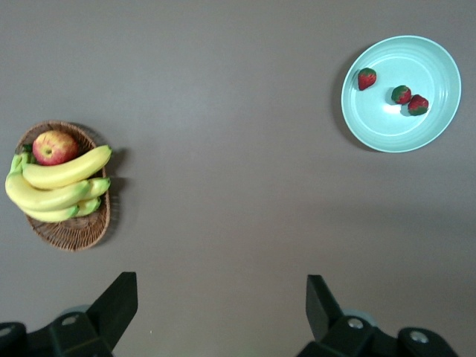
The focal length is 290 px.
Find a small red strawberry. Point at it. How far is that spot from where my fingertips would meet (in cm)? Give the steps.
Where the fingertips would meet: pixel (222, 290), depth ≈ 16.4 cm
Small red strawberry: pixel (367, 76), depth ≈ 49.3 cm
Forward = object depth - fingertip depth = 49.3 - 16.4 = 32.9 cm
Right of the fingertips ≈ 23.0 cm
Down from the fingertips ≈ -24.4 cm
Straight-line distance = sqrt(forward^2 + right^2 + down^2) = sqrt(32.9^2 + 23.0^2 + (-24.4)^2) = 47.0 cm
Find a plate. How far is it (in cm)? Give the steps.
Pixel: (415, 62)
Opposite edges: (341, 94), (460, 94)
Apparent size = 460 - 341 = 119 px
Actual size ≈ 19.7 cm
Distance = focal length * actual size / apparent size = 290 * 19.7 / 119 = 48.0 cm
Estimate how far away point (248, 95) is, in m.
0.554
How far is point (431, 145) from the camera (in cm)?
53.1
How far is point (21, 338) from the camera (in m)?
0.097
